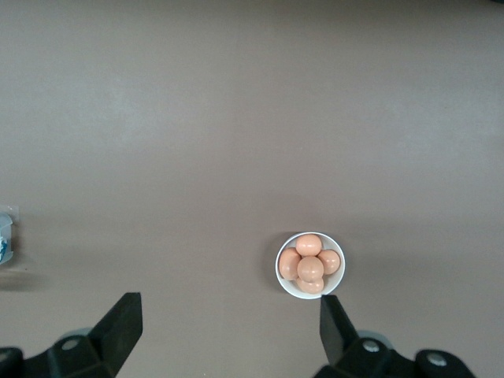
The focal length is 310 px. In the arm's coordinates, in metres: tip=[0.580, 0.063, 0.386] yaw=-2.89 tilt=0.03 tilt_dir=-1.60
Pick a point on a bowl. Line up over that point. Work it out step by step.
Bowl: pixel (331, 279)
Spot straight below the gripper: (244, 204)
Error right in the image: about 0.152 m
Error up in the image: about -0.129 m
Image right, in the arm's axes = (cos(yaw), sin(yaw)) = (cos(-2.89), sin(-2.89)) = (-0.969, -0.249)
Image up, in the arm's axes = (-sin(yaw), cos(yaw)) = (0.249, -0.969)
Move = error right * image right + error up * image up = 0.152 * (-0.969, -0.249) + (-0.129) * (0.249, -0.969) = (-0.179, 0.087) m
Goal = tip + move = (0.580, 0.063) + (-0.179, 0.087) = (0.401, 0.150) m
Distance to move = sqrt((-0.179)^2 + 0.087^2) = 0.199 m
Already lined up (within 0.02 m)? 0.199 >= 0.02, so no
